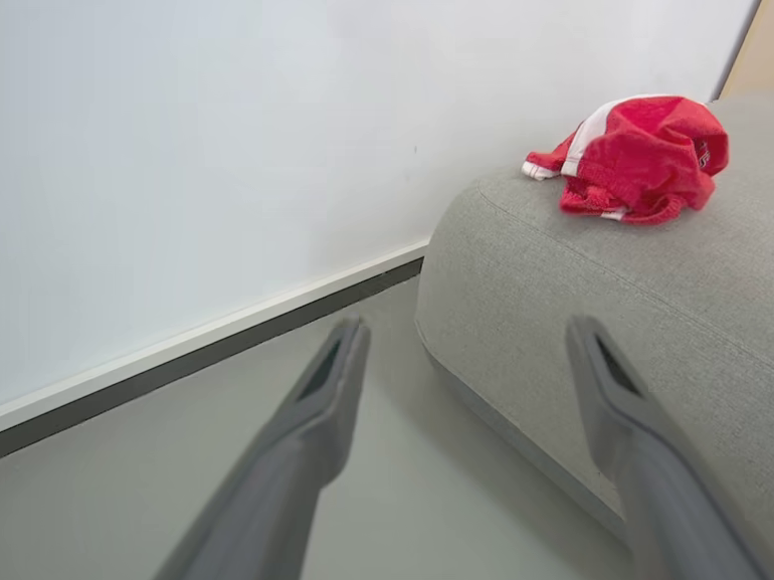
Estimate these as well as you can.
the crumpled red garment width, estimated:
11.4 centimetres
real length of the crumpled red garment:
19.9 centimetres
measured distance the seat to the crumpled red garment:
17.3 centimetres
